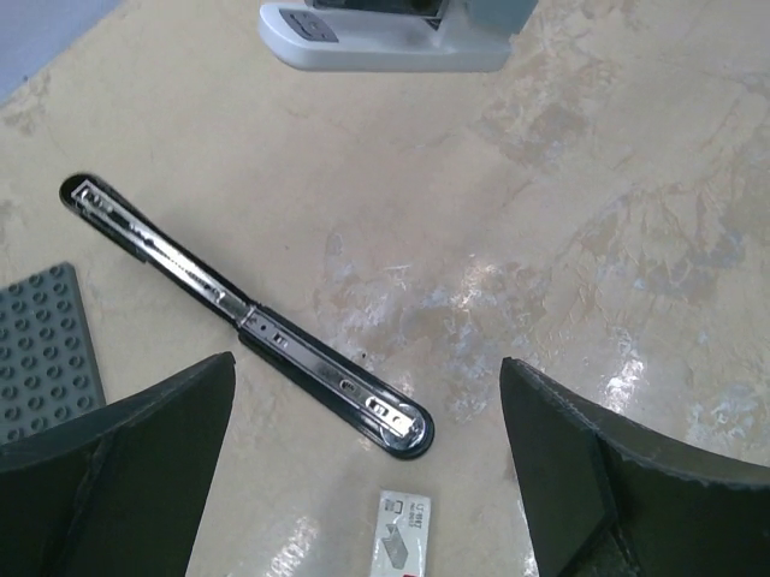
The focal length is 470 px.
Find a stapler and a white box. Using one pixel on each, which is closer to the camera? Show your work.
Stapler: at (317, 35), depth ≈ 14.6 cm
White box: at (400, 555), depth ≈ 26.4 cm
Depths: 14.6 < 26.4
Closer to the camera: stapler
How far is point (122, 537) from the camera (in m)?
0.085
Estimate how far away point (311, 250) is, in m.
0.362
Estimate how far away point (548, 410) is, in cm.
10.7
